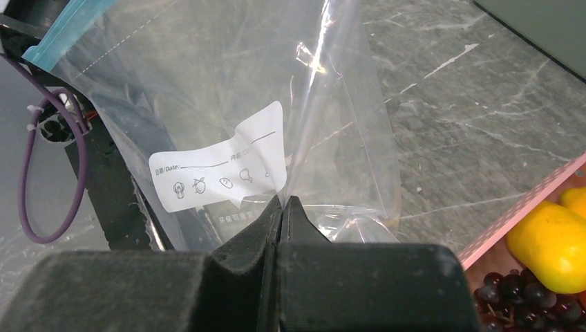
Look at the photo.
> The point at column 532, row 76 or the point at column 178, row 272: which one is nearer the camera?
The point at column 178, row 272
> Okay, how far behind the point at column 497, row 220 does the point at column 106, row 143 sit?
0.071 metres
> Give me the range from the camera to the point at column 562, row 227.
0.242 metres
